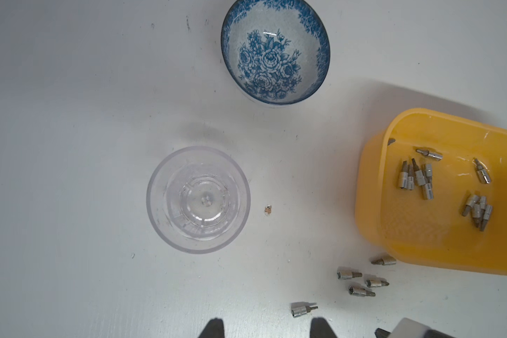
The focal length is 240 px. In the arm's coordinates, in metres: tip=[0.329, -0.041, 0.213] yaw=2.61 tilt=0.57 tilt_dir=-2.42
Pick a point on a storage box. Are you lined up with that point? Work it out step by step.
Storage box: at (369, 202)
Going straight down, the gripper lands at: (214, 241)
Error right in the image ~ 0.172 m
Error up in the image ~ 0.042 m
Image right, in the arm's axes = (cos(yaw), sin(yaw)) = (cos(2.61), sin(2.61)) = (-0.862, 0.507)
Image up, in the arm's axes = (-sin(yaw), cos(yaw)) = (-0.507, -0.862)
Move = error right * image right + error up * image up = 0.172 * (-0.862, 0.507) + 0.042 * (-0.507, -0.862) = (-0.170, 0.051) m
Goal = tip + move = (0.329, -0.041) + (-0.170, 0.051) = (0.159, 0.010) m
Distance to move = sqrt((-0.170)**2 + 0.051**2) = 0.177 m
Lined up (within 0.02 m)? 0.177 >= 0.02, so no
